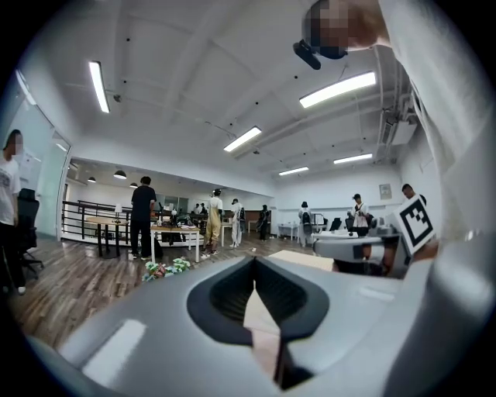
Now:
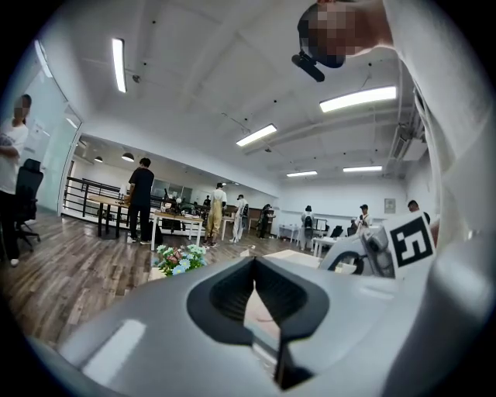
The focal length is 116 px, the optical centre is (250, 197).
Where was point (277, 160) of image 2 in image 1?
[266, 160]
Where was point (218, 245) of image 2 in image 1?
[219, 252]
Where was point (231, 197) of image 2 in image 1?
[226, 202]
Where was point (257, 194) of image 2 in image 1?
[252, 196]
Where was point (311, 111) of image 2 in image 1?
[293, 108]
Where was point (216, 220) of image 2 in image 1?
[215, 228]
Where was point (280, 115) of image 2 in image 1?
[264, 116]
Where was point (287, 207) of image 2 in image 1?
[284, 205]
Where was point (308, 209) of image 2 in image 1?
[304, 205]
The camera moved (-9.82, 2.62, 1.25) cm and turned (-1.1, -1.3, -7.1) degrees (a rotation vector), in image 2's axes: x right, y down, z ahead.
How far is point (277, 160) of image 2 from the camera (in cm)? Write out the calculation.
In image 1: (266, 160)
Lens distortion: small
Without the rotation = (266, 160) rotated by (1.1, 1.3, 7.1) degrees = (273, 160)
Shift in x = 273 - 277 = -4 px, too small to triangulate
Depth ≈ 457.7 cm
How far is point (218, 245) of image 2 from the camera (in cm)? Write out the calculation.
In image 1: (219, 252)
Lens distortion: small
Without the rotation = (219, 252) rotated by (1.1, 1.3, 7.1) degrees = (216, 245)
Shift in x = 216 - 218 = -2 px, too small to triangulate
Depth ≈ 298.0 cm
